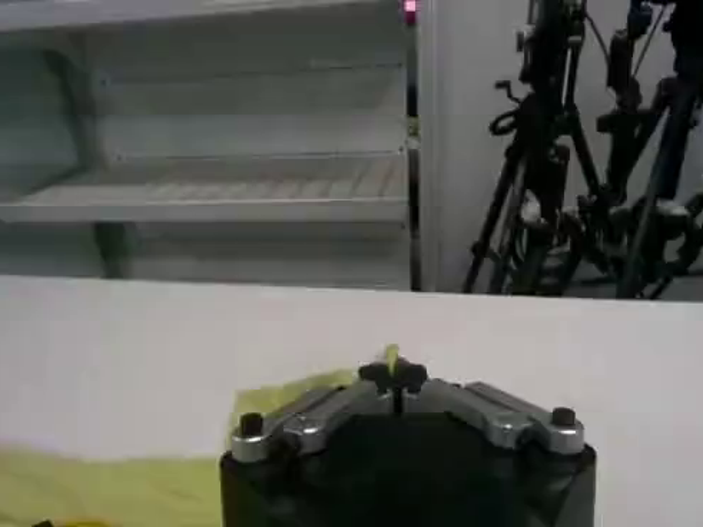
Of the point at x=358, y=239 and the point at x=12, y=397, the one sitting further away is the point at x=358, y=239.
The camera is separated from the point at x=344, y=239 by 129 cm.
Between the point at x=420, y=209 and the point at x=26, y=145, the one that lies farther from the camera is the point at x=26, y=145.
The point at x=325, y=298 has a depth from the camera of 41 cm.
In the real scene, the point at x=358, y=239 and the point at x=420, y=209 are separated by 53 cm, point to point.
